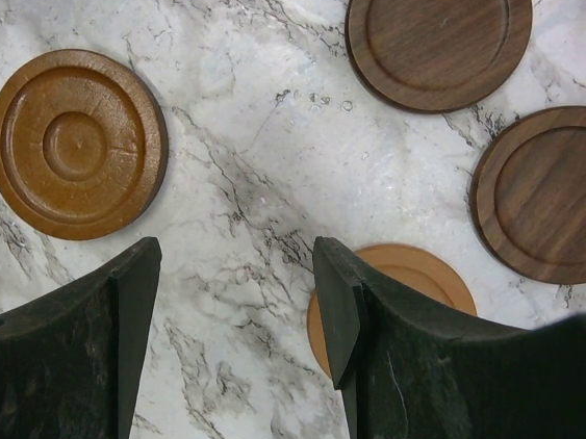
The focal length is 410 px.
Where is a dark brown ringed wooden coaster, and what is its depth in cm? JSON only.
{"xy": [529, 179], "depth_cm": 20.5}
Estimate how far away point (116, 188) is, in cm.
23.4
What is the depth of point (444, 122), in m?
0.214
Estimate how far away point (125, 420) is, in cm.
10.6
